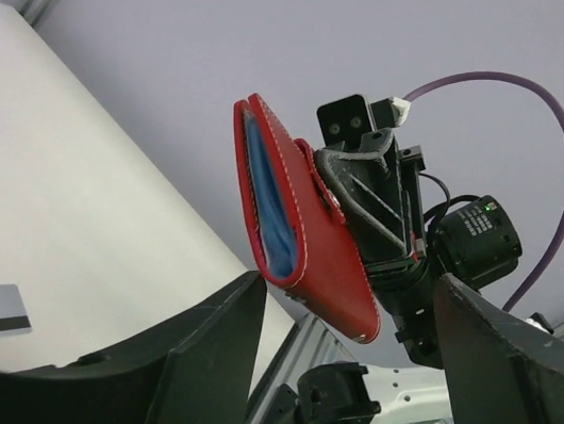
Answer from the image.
**A lid slides in horizontally and hides the red wallet only after hiding the grey credit card at (13,320). From which side of the image does it enter: right or left?**
left

**If the gripper and the grey credit card at (13,320) were listed in the camera's left-to-right order, would the grey credit card at (13,320) come first?**
yes

